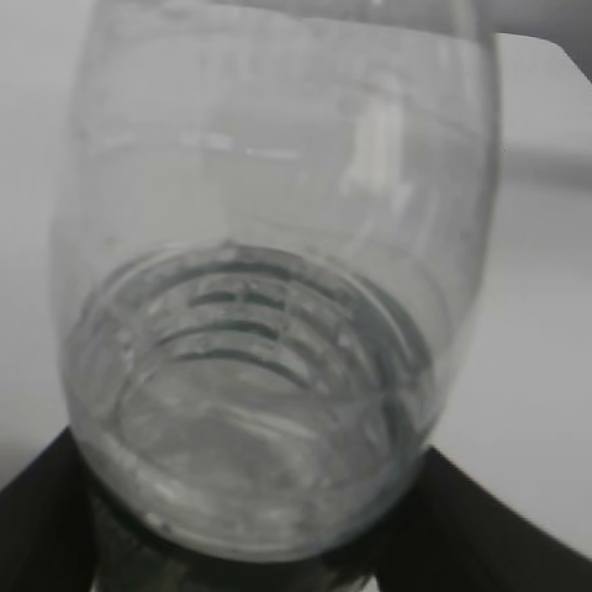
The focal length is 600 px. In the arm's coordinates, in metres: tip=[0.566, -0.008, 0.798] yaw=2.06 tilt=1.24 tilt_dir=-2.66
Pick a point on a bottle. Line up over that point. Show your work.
Bottle: pixel (270, 228)
Going straight down, the gripper lands at: (222, 582)
Error right in the picture ≈ 0.022 m
Error up in the picture ≈ 0.173 m
Picture right, in the arm's axes = (cos(yaw), sin(yaw)) = (cos(2.06), sin(2.06)) = (-0.470, 0.883)
Picture up, in the arm's axes = (-sin(yaw), cos(yaw)) = (-0.883, -0.470)
Move = error right * picture right + error up * picture up = 0.022 * (-0.470, 0.883) + 0.173 * (-0.883, -0.470) = (-0.163, -0.062) m
New position = tip + move = (0.566, -0.008) + (-0.163, -0.062) = (0.403, -0.070) m
Distance to move = sqrt((-0.163)^2 + (-0.062)^2) = 0.174 m
Lined up already (within 0.02 m)? 0.174 >= 0.02, so no
